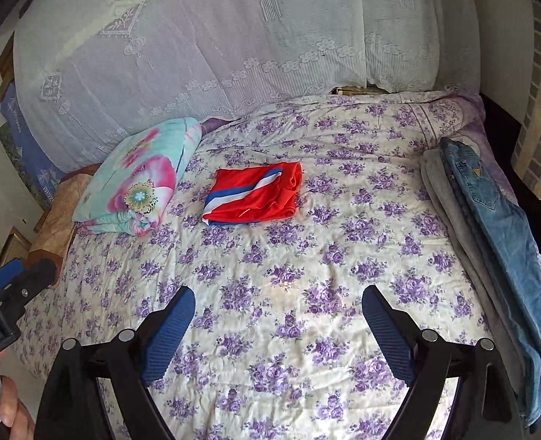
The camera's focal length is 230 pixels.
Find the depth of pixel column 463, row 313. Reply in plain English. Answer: The camera is separated from pixel column 463, row 313 by 27.1 cm.
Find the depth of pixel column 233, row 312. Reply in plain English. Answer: The camera is separated from pixel column 233, row 312 by 39.3 cm.
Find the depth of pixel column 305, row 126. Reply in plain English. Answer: The camera is separated from pixel column 305, row 126 by 60.8 cm.
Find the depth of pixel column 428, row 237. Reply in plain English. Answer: The camera is separated from pixel column 428, row 237 by 38.8 cm.
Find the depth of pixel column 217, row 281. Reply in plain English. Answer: The camera is separated from pixel column 217, row 281 by 43.8 cm.
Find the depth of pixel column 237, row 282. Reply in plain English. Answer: The camera is separated from pixel column 237, row 282 by 42.5 cm.
